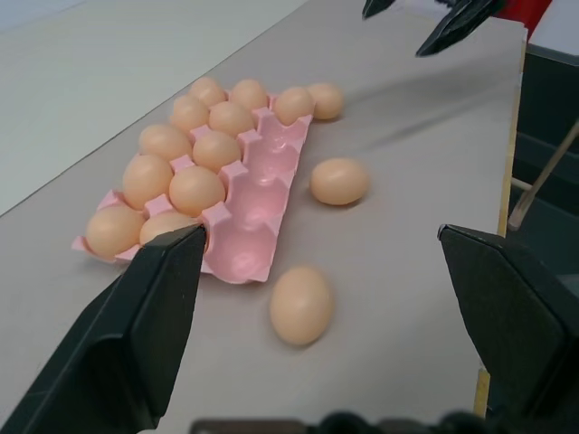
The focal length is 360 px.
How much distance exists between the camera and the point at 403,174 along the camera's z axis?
0.32 metres

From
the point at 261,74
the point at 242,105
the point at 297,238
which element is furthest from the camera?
the point at 261,74

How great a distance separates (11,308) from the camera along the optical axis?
9.14 inches

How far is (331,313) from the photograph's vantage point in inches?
8.45

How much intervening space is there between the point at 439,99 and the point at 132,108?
1.166ft

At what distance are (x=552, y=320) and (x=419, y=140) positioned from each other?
0.33 metres

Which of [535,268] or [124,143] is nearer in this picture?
[535,268]

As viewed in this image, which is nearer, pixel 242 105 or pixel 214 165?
pixel 214 165

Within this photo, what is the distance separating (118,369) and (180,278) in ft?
0.08

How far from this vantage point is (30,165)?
334 mm

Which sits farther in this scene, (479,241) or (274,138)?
(274,138)

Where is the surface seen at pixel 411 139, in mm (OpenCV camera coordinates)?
(124, -81, 361)

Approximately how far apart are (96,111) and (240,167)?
234 millimetres

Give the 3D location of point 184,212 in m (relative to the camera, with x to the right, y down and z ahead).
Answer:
(-0.075, -0.004, 0.253)

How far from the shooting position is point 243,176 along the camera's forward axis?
276mm

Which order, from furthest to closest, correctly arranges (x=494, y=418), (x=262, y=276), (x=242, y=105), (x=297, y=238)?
(x=242, y=105) → (x=297, y=238) → (x=262, y=276) → (x=494, y=418)

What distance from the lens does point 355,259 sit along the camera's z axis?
0.26 metres

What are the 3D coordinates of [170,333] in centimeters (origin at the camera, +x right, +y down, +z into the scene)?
(-2.5, 2.4, 7.4)

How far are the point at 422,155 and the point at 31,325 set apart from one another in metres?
0.34

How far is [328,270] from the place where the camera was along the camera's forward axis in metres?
0.25

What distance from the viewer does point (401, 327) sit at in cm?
22.4

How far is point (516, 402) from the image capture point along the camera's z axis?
7.0 cm

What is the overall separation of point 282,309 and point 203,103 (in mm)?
224
